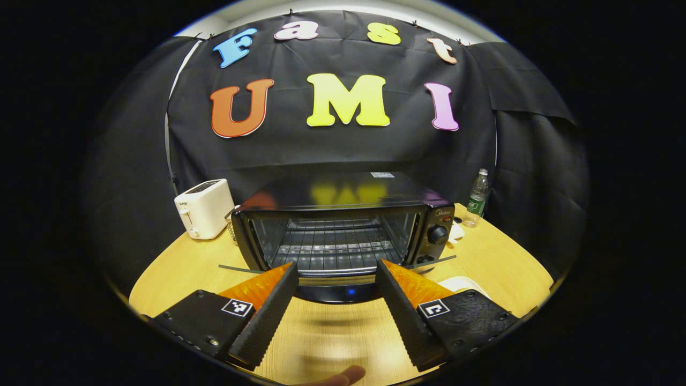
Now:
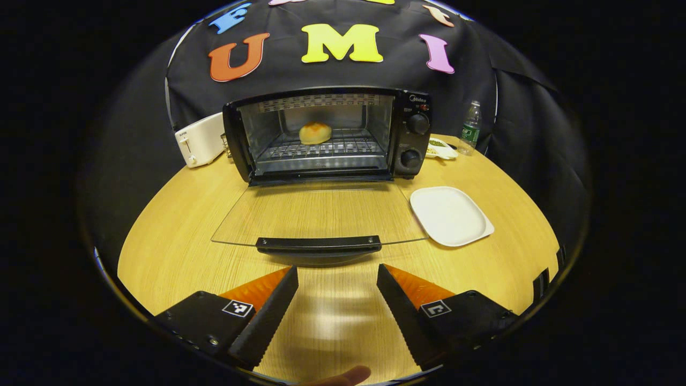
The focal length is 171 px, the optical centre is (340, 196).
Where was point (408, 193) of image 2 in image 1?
hidden
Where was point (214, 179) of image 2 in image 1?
[219, 259]
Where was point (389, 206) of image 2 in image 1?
hidden
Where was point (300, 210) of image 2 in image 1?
[322, 316]
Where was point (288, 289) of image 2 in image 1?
on the gripper
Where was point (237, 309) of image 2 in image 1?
on the gripper
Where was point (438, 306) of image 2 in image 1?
on the gripper
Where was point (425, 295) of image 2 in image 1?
on the gripper
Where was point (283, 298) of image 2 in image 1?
on the gripper
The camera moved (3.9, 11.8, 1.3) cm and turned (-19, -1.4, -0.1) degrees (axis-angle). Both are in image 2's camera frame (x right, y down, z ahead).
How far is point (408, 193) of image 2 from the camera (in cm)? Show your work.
In image 1: hidden, so can't triangulate
Estimated depth ≈ 29.4 cm
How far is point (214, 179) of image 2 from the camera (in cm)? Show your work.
In image 1: (219, 259)
Lens distortion: too large to triangulate
Estimated depth ≈ 35.3 cm
